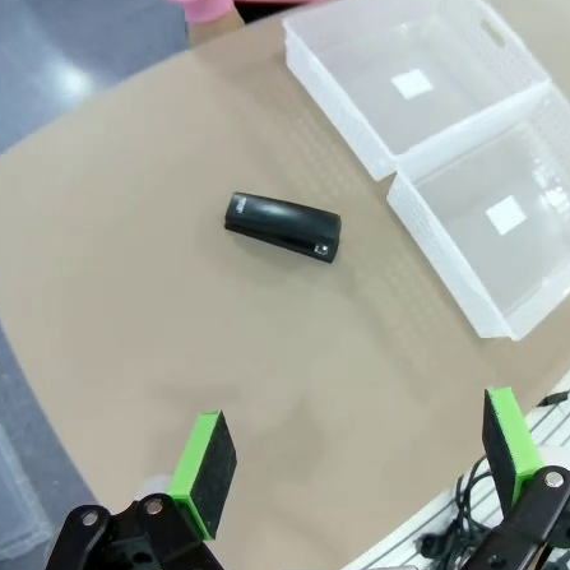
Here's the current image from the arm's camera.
How far into the scene is the black stapler @ column 282, row 227, counting from the camera (millimetres)? No need to be exact. Write numbers in words.
Four hundred forty-three millimetres.
Looking at this picture, how long is the black stapler @ column 282, row 227 (millimetres)? No need to be exact. Write numbers in words.
One hundred fifteen millimetres.
